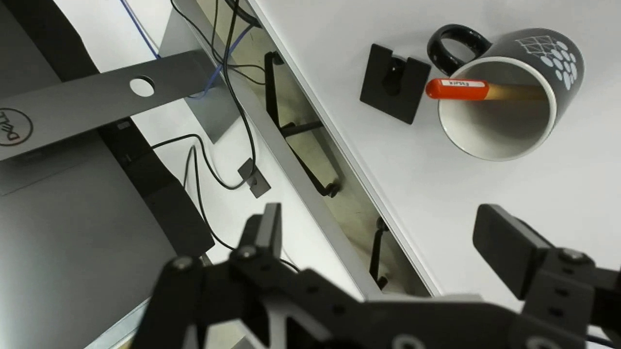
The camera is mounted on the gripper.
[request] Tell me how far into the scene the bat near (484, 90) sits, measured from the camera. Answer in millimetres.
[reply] about 276 mm
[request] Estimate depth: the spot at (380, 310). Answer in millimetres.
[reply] about 85 mm
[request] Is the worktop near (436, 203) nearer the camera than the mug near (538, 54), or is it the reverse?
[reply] the mug
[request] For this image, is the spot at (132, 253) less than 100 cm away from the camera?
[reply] yes
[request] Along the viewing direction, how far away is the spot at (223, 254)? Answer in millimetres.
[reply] about 1037 mm
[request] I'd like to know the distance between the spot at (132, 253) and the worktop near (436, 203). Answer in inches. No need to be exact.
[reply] about 19 in
